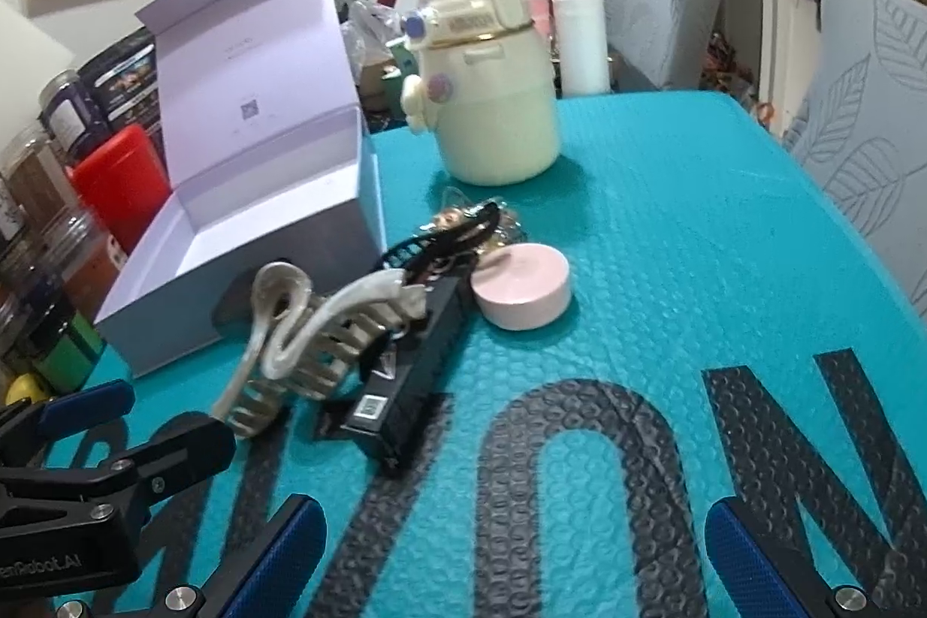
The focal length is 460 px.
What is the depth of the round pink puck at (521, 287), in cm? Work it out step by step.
Real size: about 4.7 cm
Edge pixels: (479, 303), (570, 270)
Size in pixels = sqrt((570 - 479)^2 + (303 - 270)^2) = 97 px
Depth = focal length * real size / size in pixels = 460 * 4.7 / 97 = 22.3 cm
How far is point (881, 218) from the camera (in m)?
0.278
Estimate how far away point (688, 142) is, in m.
0.339
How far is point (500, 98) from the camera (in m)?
0.268
